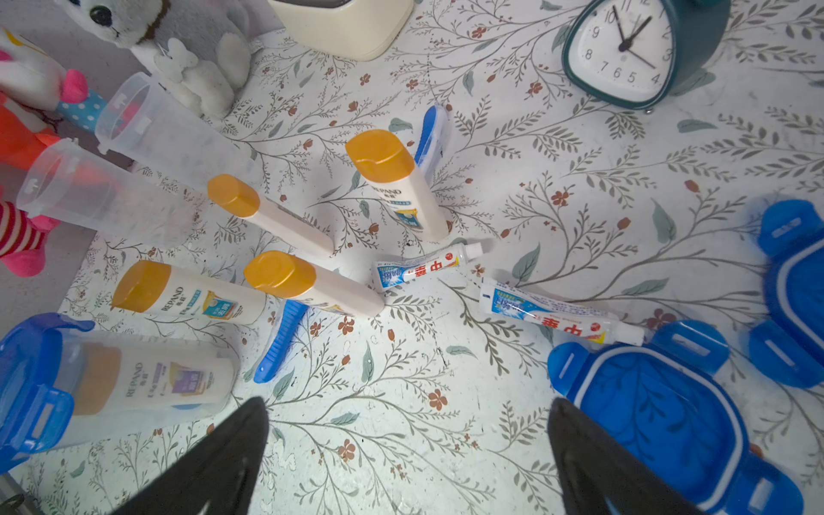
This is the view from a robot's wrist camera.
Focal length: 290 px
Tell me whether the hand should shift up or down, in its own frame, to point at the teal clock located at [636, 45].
Up

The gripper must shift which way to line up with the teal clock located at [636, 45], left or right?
Right

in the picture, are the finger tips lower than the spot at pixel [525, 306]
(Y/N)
Y

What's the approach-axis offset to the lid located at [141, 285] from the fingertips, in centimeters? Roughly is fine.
12 centimeters

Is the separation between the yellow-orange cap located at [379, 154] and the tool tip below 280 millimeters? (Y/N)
Y

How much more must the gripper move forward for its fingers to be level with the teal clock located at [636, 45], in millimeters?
186 millimeters

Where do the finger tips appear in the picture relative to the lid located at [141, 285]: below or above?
Below

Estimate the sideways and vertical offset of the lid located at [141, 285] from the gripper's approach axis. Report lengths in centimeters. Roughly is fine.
Left by 21 centimeters; down by 3 centimeters

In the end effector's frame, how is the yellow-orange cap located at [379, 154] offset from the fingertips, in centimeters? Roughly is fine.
Left by 2 centimeters; up by 6 centimeters; forward by 11 centimeters

